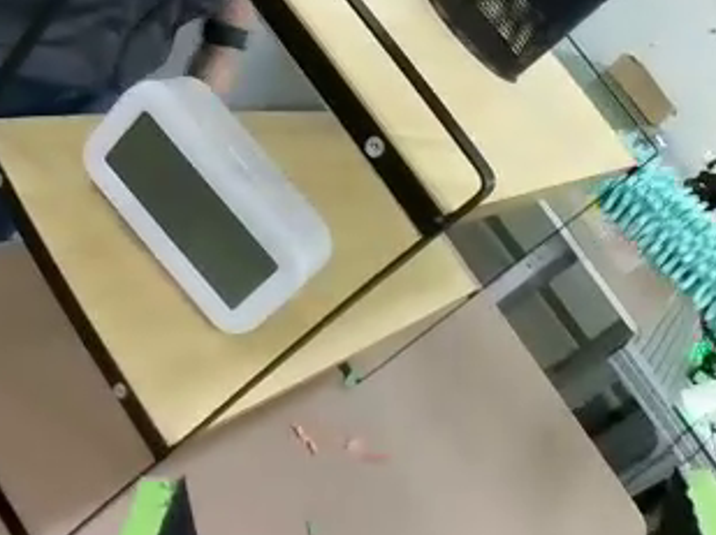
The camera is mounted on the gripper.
the surface at [388, 489] distance from viewpoint = 74 centimeters.
the surface at [415, 473] distance from viewpoint = 78 centimeters.
the surface at [487, 427] distance from viewpoint = 93 centimeters.
the surface at [598, 38] distance from viewpoint = 347 centimeters.
